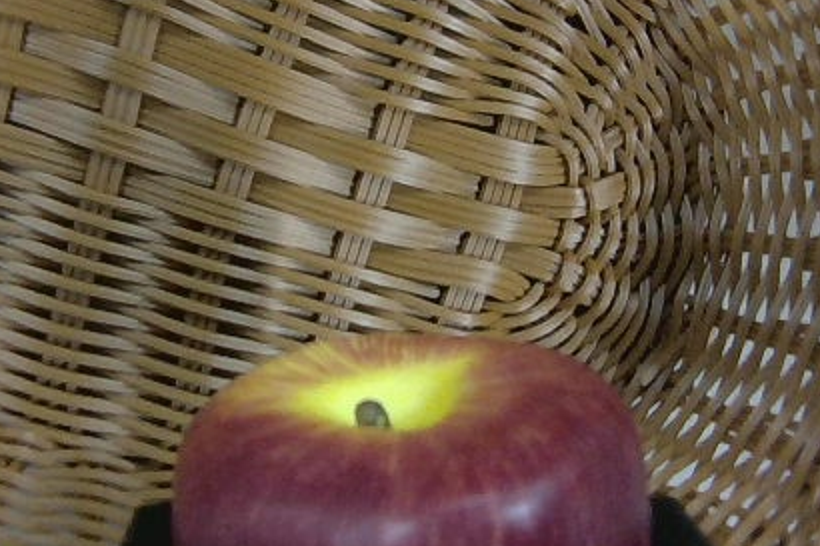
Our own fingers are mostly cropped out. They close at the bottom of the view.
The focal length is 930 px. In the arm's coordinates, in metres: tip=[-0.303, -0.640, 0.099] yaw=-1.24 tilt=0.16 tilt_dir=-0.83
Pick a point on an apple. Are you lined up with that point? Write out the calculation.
Apple: at (413, 509)
Spot straight below the gripper: (329, 405)
Offset right in the picture ≈ -0.009 m, ignoring height (the point only appears right of the landing spot because of the viewpoint)
Offset up in the picture ≈ 0.024 m, ignoring height (the point only appears below the landing spot because of the viewpoint)
Picture right, in the arm's axes = (cos(yaw), sin(yaw)) = (cos(-1.24), sin(-1.24)) = (0.325, -0.946)
Picture up, in the arm's axes = (-sin(yaw), cos(yaw)) = (0.946, 0.325)
Move = offset right · picture right + offset up · picture up = -0.009 · (0.325, -0.946) + 0.024 · (0.946, 0.325) = (0.020, 0.016) m
New position = tip + move = (-0.303, -0.640) + (0.020, 0.016) = (-0.283, -0.624) m
Distance to move = √(0.020² + 0.016²) = 0.026 m
Lined up (within 0.02 m)? 0.026 ≥ 0.02, so no
